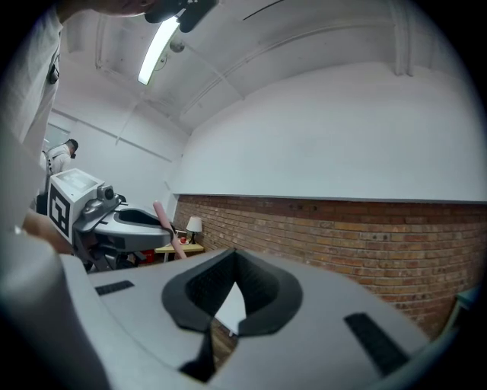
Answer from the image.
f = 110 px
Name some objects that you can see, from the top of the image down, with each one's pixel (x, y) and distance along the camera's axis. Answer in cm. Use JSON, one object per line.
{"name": "white table lamp", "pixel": [195, 225], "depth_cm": 136.6}
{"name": "small wooden table", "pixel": [189, 247], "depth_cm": 119.8}

